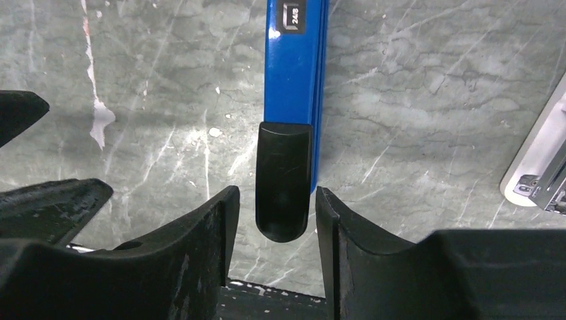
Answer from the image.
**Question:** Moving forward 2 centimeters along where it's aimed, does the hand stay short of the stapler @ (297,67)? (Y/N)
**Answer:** Y.

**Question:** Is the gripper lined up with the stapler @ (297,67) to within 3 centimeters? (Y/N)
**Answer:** N.

